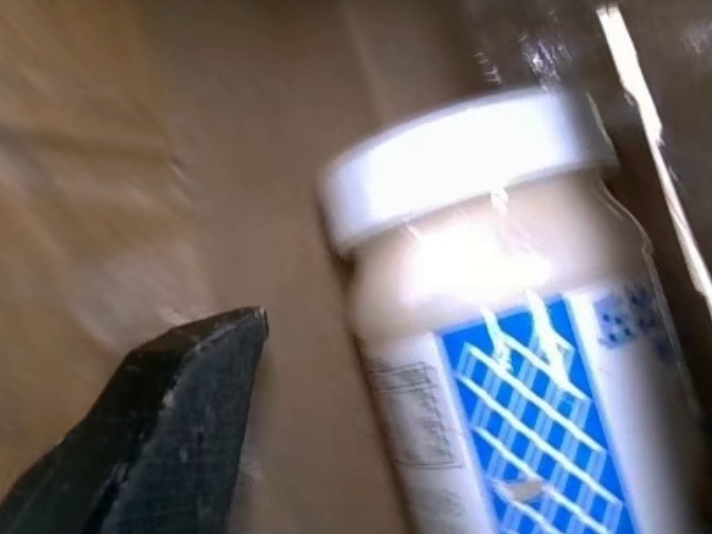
Q: Camera distance of the point at x=292, y=497 in inches?
A: 4.3 inches
Q: Camera distance of the point at x=584, y=180 in inches?
A: 4.3 inches
Q: Camera distance of the point at x=668, y=158 in inches?
A: 4.8 inches
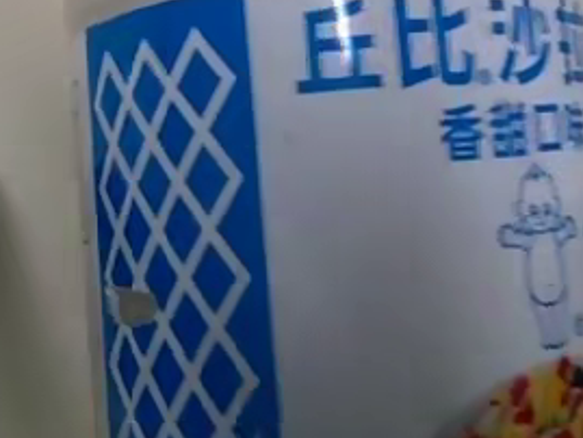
Q: Camera distance of the point at x=152, y=14 in inches?
A: 2.8 inches
Q: Camera distance of the point at x=209, y=124 in inches?
A: 2.8 inches
Q: Camera distance of the point at x=128, y=109 in inches?
A: 3.0 inches
